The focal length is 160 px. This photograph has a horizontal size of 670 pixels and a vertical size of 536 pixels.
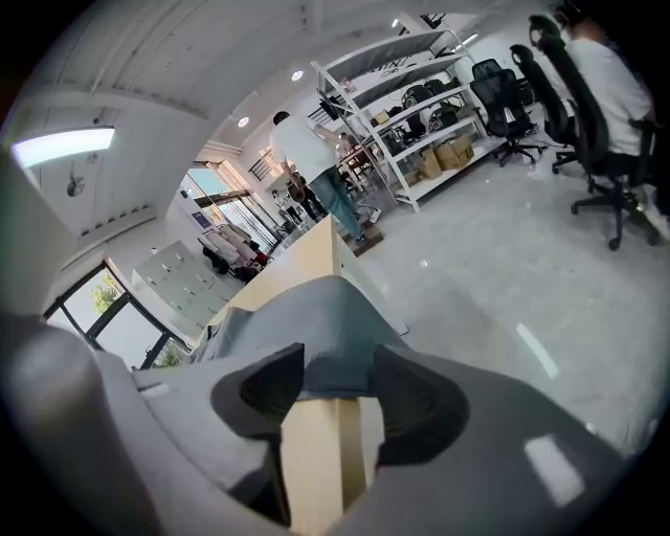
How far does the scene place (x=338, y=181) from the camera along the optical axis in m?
1.652

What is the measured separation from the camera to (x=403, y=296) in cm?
108.8

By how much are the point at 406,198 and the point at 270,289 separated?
213.4 cm

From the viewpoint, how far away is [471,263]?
2.858ft

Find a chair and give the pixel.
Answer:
(579,92)

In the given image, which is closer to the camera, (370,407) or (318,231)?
(318,231)

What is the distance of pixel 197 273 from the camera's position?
1.892 meters

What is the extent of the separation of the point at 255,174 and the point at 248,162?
658mm

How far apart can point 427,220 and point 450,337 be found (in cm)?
120.5

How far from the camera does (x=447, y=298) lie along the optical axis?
852mm

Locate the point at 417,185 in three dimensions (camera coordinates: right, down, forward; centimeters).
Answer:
(102.3, -104.5, 173.6)

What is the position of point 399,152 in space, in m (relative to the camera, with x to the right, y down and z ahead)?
(0.689, -1.268, 1.426)

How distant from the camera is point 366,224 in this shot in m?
2.027

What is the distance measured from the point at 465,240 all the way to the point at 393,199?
144.7 centimetres

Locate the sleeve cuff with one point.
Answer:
(324, 325)

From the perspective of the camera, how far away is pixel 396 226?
1.756 meters

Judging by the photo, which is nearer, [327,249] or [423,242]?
[327,249]

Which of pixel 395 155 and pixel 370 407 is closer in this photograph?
pixel 370 407

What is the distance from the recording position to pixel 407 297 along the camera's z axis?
1.056 metres
